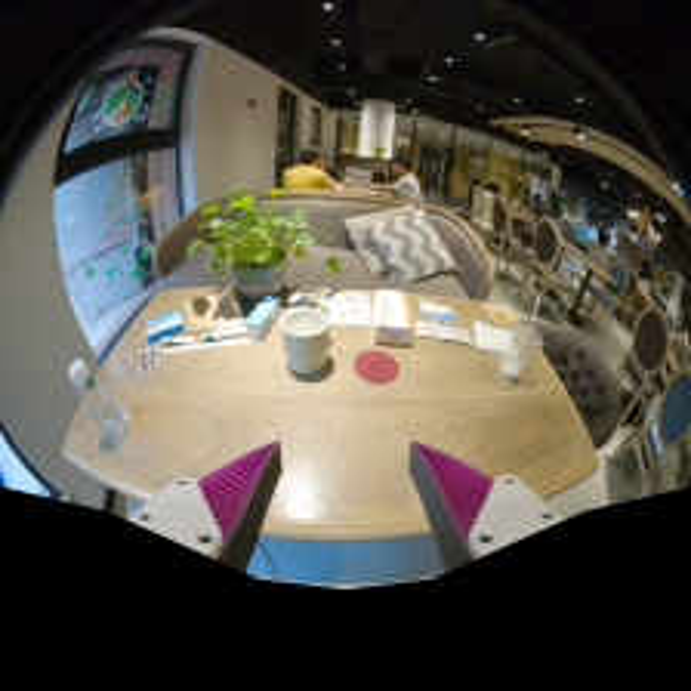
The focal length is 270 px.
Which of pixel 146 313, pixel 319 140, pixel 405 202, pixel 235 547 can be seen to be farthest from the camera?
pixel 319 140

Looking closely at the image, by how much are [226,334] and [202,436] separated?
25.6 centimetres

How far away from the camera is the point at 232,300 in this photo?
0.630 metres

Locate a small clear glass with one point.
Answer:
[513, 353]

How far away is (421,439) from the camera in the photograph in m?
0.407

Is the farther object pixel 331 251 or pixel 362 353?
pixel 331 251

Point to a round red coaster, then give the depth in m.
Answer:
(377,365), 0.533 m

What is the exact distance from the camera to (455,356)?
572mm

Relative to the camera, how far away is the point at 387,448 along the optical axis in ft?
1.287

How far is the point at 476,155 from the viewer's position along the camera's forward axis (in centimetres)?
451.0

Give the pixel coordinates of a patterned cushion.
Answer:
(402, 242)

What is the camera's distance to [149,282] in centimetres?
134.0

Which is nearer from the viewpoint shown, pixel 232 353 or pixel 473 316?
pixel 232 353

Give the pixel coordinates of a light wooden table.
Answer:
(310,417)

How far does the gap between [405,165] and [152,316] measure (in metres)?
3.076

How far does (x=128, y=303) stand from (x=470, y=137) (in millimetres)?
6862

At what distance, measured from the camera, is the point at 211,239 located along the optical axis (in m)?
1.496

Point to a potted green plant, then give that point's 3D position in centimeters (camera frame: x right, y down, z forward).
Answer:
[248, 239], at (-22.1, -23.9, 55.0)

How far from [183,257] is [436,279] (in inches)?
56.06

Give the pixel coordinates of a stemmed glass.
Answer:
(91, 393)

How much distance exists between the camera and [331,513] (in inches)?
12.10

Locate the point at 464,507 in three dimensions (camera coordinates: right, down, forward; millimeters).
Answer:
(45, 63, 82)

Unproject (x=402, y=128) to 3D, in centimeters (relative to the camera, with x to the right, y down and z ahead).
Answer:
(125.1, -479.6, 439.6)
